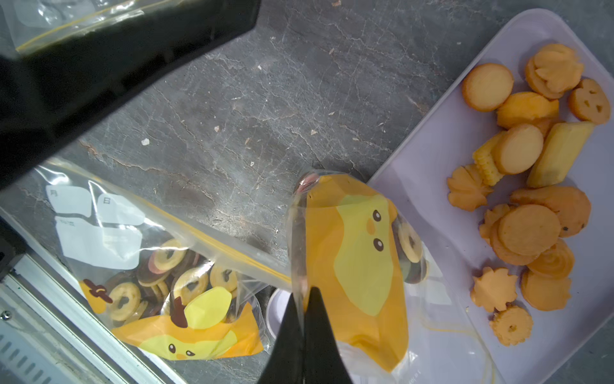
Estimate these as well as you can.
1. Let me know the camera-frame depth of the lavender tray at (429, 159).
0.213 m
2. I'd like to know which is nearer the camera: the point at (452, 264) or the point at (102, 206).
the point at (102, 206)
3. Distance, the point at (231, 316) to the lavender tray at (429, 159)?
0.222 m
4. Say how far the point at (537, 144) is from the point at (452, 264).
0.125 m
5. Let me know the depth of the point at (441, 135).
0.211 m
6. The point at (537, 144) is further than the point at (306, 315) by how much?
0.108 m
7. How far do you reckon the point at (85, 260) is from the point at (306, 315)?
0.171 m
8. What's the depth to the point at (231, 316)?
0.169 m
